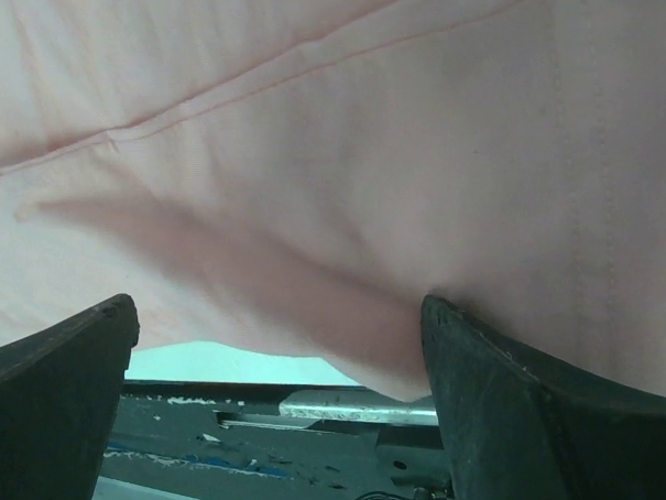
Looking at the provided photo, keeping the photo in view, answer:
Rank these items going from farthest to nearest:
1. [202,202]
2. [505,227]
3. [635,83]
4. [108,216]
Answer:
1. [108,216]
2. [202,202]
3. [505,227]
4. [635,83]

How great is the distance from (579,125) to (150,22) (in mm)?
113

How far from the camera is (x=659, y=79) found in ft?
0.319

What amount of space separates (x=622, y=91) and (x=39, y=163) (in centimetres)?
19.6

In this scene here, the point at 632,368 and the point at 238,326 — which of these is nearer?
the point at 632,368

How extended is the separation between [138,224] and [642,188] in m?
0.163

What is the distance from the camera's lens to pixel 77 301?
0.238 meters

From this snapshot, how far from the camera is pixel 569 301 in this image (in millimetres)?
132

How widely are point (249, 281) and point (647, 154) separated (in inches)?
4.93

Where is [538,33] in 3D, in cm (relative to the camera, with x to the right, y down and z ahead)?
(4.2, -4.4, 9.9)

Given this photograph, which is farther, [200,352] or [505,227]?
[200,352]

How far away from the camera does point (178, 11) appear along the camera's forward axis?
0.123 metres

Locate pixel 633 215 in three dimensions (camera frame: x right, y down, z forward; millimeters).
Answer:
(69, -8, 114)

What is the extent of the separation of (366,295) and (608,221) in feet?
0.242

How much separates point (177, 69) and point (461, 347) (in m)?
0.108

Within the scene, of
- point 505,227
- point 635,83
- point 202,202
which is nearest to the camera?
point 635,83

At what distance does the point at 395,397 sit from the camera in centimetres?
17.7

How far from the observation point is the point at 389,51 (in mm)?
111

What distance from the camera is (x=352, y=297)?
16.4 cm

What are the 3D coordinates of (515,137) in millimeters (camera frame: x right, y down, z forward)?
(42, -26, 112)

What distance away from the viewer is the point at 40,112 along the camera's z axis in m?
0.165

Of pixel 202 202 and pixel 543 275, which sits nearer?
pixel 543 275

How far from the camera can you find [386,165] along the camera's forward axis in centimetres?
12.8
